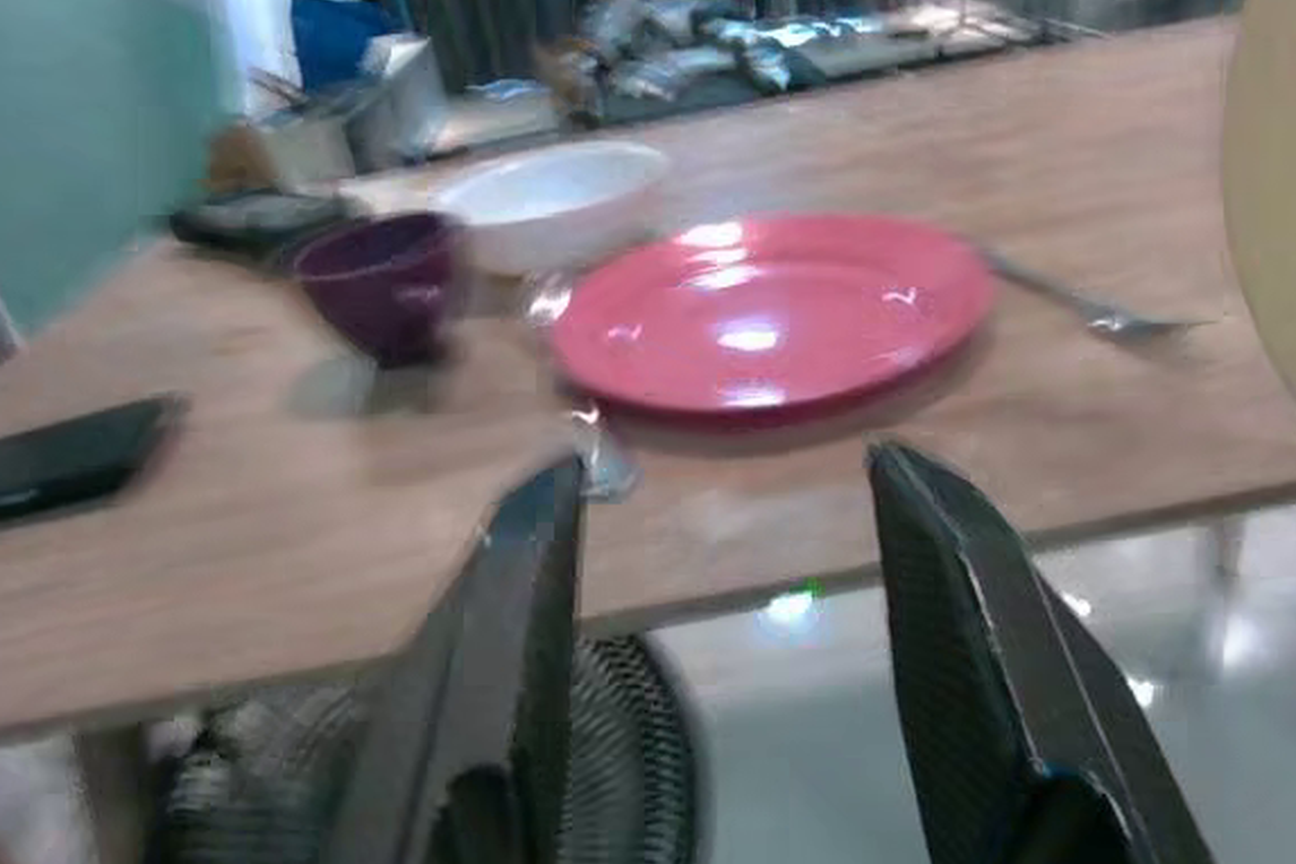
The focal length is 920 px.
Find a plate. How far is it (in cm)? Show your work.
Position in the image: (763, 313)
Opposite edges: (551, 336), (992, 290)
Size in the image = sqrt((992 - 551)^2 + (336 - 290)^2) = 443 px
True size ≈ 21.0 cm
Depth = focal length * true size / size in the image = 920 * 21.0 / 443 = 43.6 cm
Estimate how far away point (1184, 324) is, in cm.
39.6
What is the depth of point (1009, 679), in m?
0.070
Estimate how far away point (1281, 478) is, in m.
0.301
